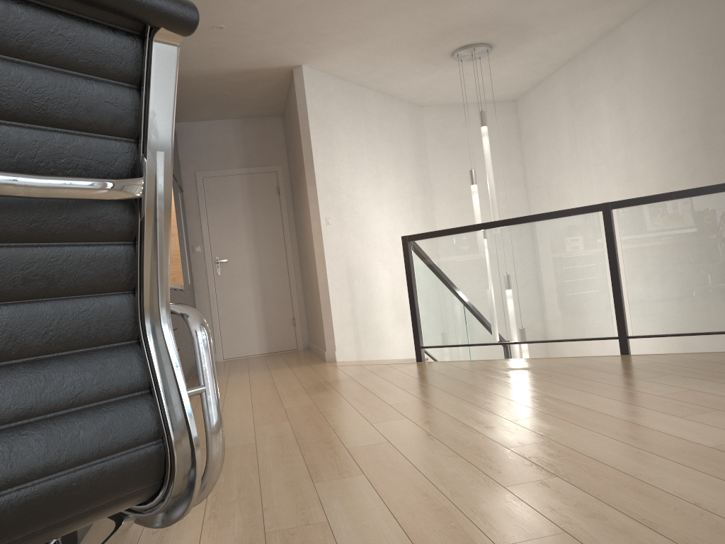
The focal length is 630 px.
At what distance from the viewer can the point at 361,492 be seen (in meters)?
2.01

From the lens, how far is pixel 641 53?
17.8 ft

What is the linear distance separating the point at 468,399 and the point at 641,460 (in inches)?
52.2

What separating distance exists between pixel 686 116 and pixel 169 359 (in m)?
5.24

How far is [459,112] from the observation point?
25.1ft

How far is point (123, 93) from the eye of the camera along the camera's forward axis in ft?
2.21

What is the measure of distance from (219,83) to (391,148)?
6.41 feet

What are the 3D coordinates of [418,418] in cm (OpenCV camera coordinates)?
(26, 69, 297)

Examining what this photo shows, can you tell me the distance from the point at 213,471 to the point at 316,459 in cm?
176

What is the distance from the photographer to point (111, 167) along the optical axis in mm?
679

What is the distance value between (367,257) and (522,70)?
260 cm

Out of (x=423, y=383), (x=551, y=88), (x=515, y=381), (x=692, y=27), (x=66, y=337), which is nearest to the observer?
(x=66, y=337)

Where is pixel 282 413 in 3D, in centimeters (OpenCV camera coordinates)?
(-45, 79, 350)

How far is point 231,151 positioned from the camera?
23.3 ft

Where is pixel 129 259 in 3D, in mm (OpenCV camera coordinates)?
(-267, -14, 720)

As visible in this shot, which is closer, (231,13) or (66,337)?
(66,337)

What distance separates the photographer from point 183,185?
700cm

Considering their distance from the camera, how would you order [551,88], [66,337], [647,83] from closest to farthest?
[66,337], [647,83], [551,88]

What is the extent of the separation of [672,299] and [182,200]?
488cm

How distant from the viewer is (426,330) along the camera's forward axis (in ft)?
16.1

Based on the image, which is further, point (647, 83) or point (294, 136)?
point (294, 136)

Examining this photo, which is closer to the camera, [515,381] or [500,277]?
[515,381]

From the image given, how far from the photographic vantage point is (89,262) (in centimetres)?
68
